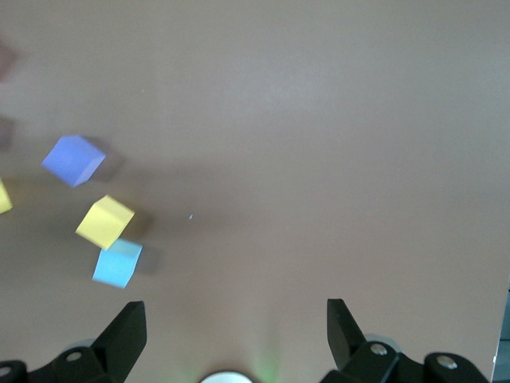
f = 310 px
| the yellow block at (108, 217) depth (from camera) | 21.0 inches |
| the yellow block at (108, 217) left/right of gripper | Left |
